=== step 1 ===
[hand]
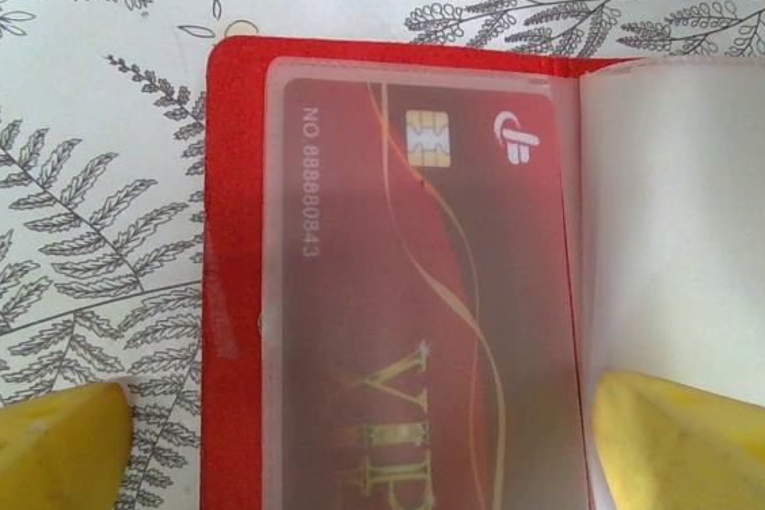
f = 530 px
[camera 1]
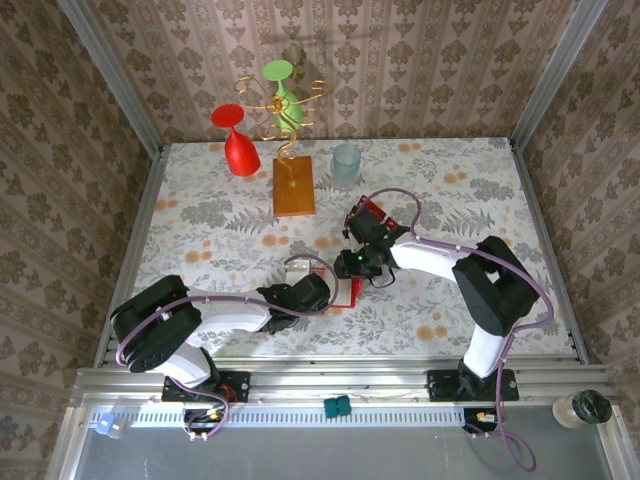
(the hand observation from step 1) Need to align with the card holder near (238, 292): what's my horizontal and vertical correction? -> 2.3 cm left and 1.4 cm up, roughly.
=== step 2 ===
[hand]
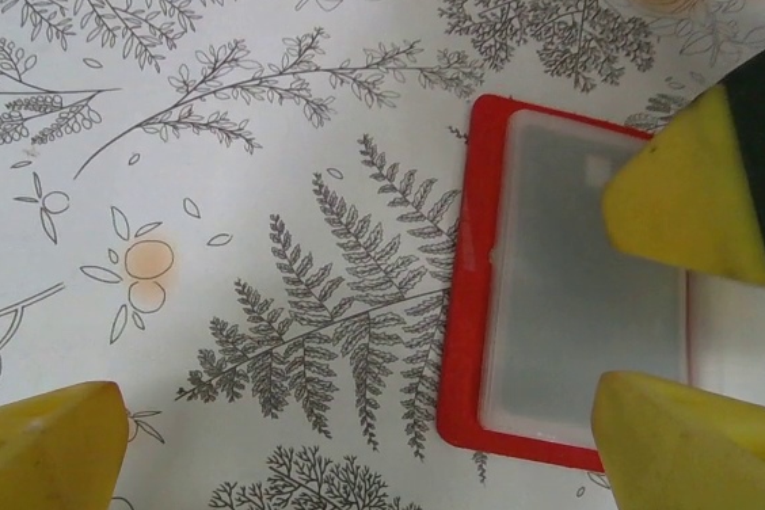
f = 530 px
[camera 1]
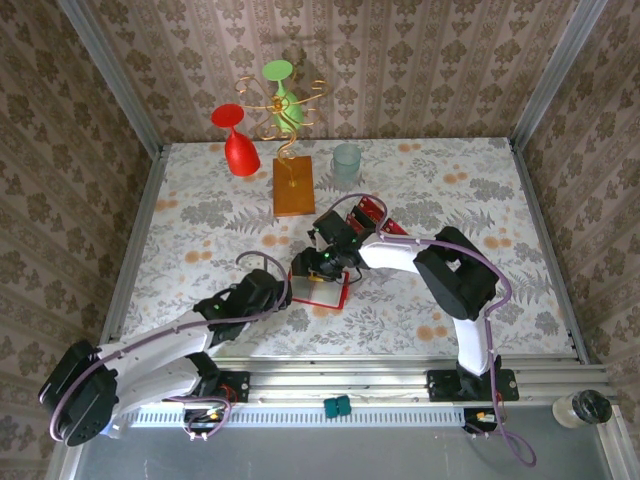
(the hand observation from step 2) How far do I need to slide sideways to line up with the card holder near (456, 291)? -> 2.9 cm right to line up with the card holder near (456, 291).
